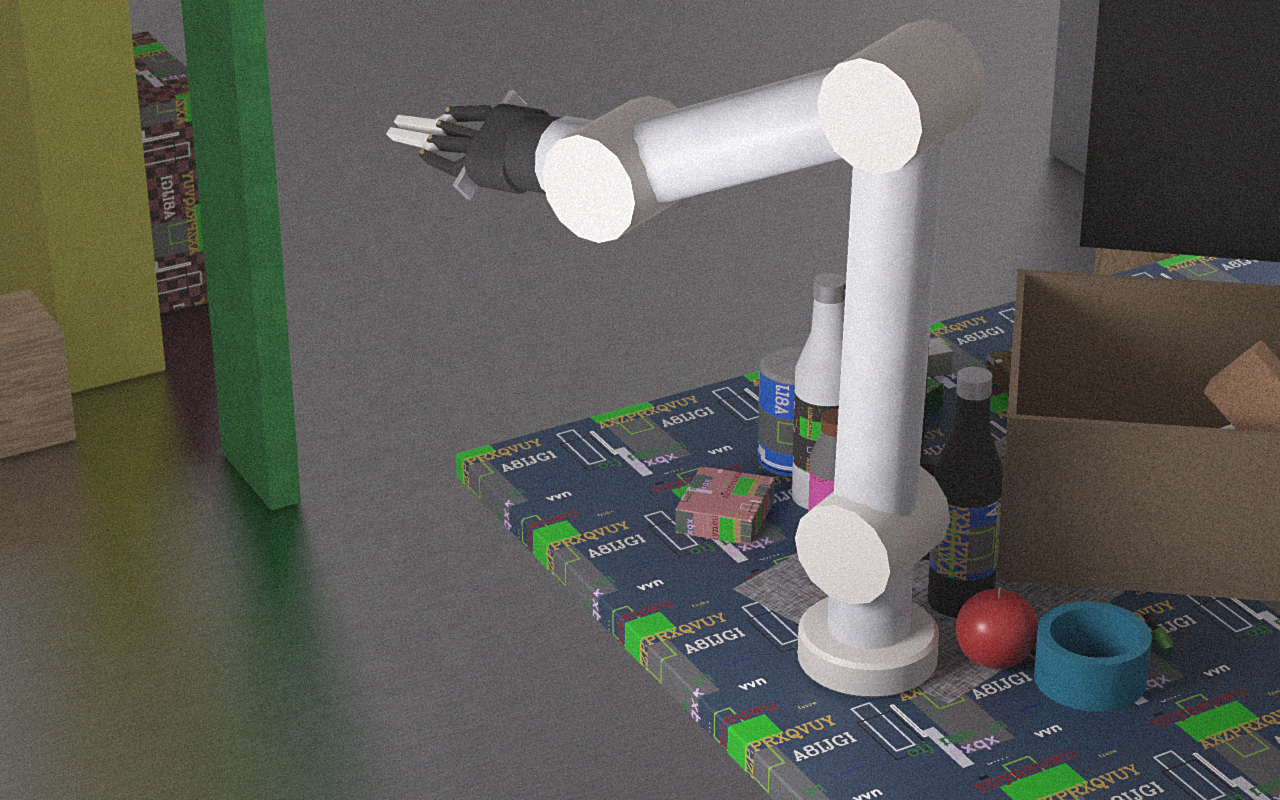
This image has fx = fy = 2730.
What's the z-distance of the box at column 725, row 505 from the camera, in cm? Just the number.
256
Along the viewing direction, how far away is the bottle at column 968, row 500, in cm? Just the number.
237
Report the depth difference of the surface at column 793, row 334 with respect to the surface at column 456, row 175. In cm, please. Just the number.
222
